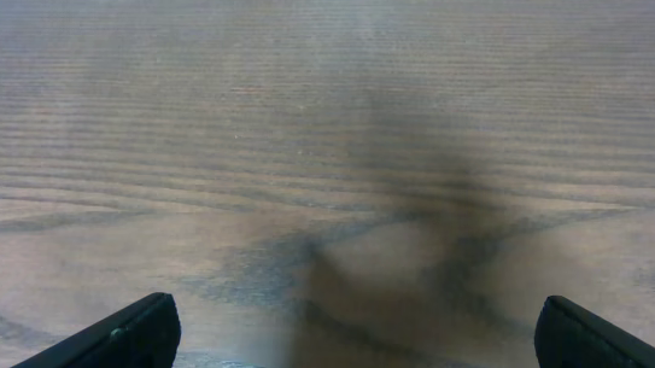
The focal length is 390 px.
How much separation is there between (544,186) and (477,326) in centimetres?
8.3

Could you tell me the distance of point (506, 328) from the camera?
0.574 feet

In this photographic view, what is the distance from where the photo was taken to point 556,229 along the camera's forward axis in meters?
0.191

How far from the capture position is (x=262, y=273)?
198 millimetres

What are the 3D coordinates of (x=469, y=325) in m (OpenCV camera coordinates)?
(0.066, 0.065, 0.178)

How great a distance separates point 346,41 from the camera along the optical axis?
0.834 ft

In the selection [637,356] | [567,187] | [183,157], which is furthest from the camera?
[183,157]

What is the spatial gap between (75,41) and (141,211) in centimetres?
14.5

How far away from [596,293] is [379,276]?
103mm

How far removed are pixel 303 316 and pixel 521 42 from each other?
21.1 centimetres

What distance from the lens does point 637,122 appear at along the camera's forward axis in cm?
21.0

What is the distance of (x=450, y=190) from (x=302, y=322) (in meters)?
0.101

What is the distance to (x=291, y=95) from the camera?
0.240 meters

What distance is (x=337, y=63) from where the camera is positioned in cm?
24.8

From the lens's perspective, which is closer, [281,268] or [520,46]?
[281,268]

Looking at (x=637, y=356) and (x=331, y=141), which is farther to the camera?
(x=331, y=141)

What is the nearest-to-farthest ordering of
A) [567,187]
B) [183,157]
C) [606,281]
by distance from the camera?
[606,281], [567,187], [183,157]

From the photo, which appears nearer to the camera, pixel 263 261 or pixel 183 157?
pixel 263 261

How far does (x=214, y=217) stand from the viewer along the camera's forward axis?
21.3cm

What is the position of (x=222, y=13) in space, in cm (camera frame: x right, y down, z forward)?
(-7.3, -11.9, 27.5)

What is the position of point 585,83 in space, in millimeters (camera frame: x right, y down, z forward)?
(156, -60, 224)

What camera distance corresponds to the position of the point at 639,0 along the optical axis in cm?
24.6

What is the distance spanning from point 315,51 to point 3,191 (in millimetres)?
198
